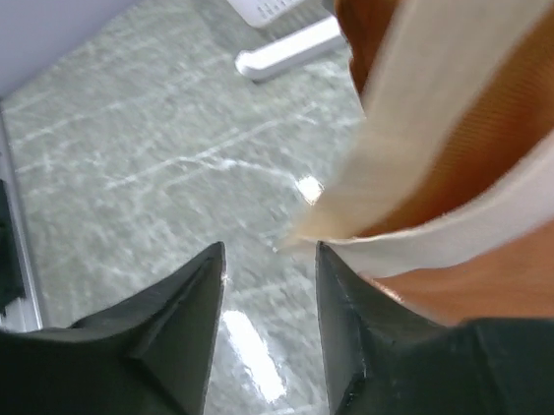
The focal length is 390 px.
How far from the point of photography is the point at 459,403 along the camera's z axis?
39 mm

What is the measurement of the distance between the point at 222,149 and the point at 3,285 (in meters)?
0.307

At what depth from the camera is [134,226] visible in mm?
444

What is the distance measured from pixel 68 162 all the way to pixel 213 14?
11.52 inches

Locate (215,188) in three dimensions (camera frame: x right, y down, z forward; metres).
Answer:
(-0.068, -0.021, 0.430)

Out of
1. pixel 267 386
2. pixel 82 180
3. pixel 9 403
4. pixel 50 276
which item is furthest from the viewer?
pixel 82 180

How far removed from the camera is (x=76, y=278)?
1.446 ft

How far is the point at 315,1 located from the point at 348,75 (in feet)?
0.438

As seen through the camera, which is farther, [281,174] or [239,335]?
[281,174]

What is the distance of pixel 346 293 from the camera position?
3.72 inches

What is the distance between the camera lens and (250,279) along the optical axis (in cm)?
37.2

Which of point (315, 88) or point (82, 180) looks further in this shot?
point (82, 180)

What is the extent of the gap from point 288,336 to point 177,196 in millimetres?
204

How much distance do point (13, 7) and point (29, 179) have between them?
0.866 feet

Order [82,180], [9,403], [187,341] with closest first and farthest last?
[9,403], [187,341], [82,180]

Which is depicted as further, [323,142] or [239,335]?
[323,142]

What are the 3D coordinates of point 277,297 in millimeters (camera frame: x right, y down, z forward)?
(0, 83, 357)

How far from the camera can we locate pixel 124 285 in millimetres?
416

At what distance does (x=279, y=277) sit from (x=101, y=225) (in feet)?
0.776

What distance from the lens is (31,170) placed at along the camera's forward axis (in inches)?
21.51

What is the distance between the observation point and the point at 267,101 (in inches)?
17.99

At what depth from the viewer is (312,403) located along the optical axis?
31.2 cm

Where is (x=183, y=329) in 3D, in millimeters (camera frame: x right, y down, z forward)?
(-24, 31, 99)
